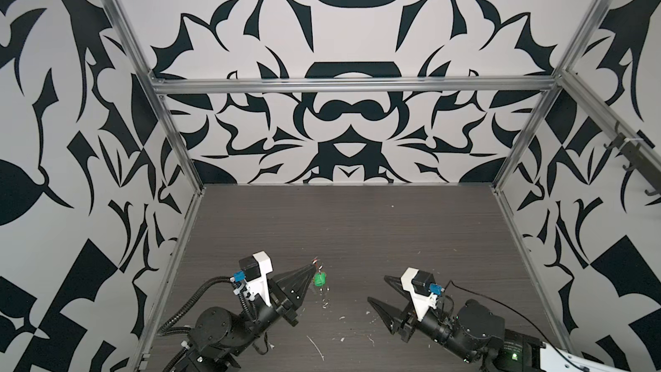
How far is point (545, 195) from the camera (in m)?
1.012
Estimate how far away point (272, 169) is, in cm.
120.4
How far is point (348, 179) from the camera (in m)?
1.262
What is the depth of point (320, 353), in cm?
83.9
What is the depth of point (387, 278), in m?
0.641
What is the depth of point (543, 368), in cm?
48.9
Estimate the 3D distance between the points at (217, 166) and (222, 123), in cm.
19.7
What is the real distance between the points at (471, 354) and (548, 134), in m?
0.822
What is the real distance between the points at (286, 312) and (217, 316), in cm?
11.2
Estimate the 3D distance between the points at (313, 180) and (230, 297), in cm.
79.2
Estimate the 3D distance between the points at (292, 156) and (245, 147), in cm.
17.0
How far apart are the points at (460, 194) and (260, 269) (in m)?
0.960
